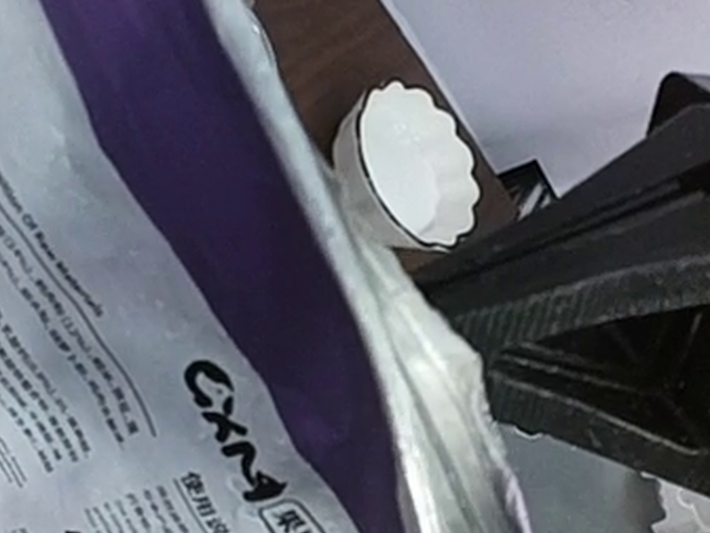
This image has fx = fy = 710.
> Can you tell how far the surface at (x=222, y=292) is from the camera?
Approximately 127 millimeters
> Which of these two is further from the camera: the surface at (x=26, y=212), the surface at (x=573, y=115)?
The surface at (x=573, y=115)
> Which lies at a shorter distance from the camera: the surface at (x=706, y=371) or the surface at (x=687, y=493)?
The surface at (x=706, y=371)
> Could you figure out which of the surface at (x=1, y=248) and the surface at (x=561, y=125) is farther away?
The surface at (x=561, y=125)
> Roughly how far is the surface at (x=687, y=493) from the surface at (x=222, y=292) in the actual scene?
Approximately 767 millimeters
